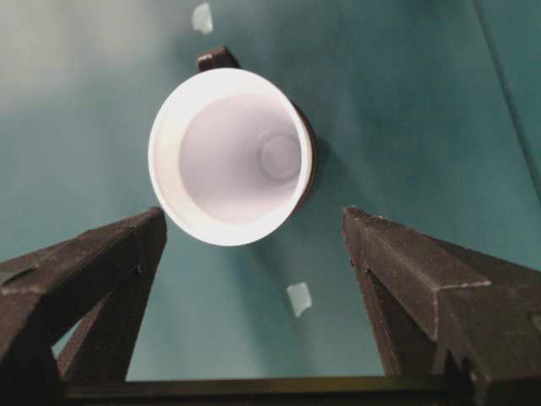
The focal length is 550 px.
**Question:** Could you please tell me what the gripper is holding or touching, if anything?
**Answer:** The gripper does not appear to be holding or touching anything.

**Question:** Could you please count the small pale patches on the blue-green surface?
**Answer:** There are two small pale patches on the surface.

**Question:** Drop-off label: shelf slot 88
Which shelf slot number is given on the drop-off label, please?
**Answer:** Slot 88

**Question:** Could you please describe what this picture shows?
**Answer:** A mug with a white inside and a dark handle is seen from above on a blue-green surface with small pale patches, with the dark fingers of a gripper in the foreground.

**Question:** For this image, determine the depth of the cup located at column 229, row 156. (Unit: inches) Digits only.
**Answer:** 12.0

